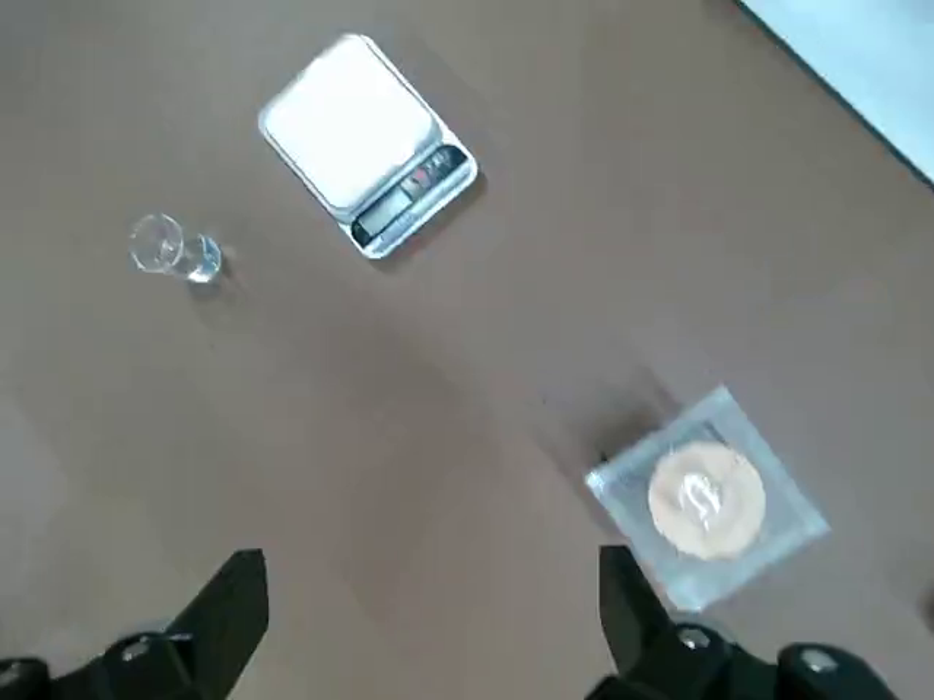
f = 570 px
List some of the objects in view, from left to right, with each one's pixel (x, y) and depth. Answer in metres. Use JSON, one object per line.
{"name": "small clear glass", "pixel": [158, 242], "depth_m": 0.574}
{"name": "silver digital scale", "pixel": [350, 126], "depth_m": 0.571}
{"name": "clear plastic packet", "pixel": [702, 500], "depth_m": 0.412}

